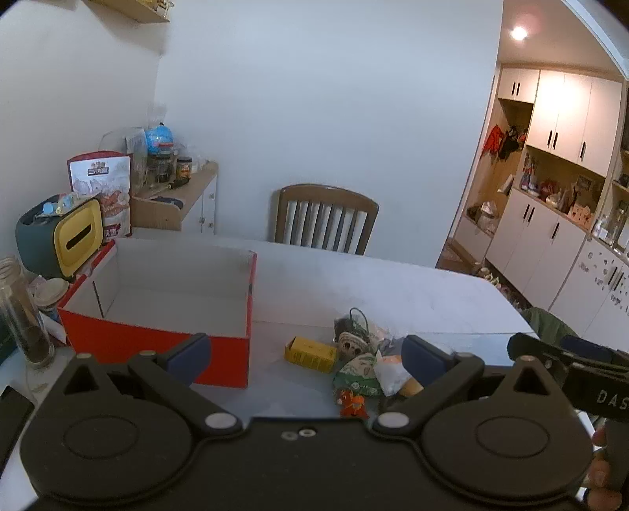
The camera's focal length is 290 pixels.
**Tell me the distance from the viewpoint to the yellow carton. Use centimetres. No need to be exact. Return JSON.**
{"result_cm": 43}

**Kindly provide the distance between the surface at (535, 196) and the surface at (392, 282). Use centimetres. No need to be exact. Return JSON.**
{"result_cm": 240}

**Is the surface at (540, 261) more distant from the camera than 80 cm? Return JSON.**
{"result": true}

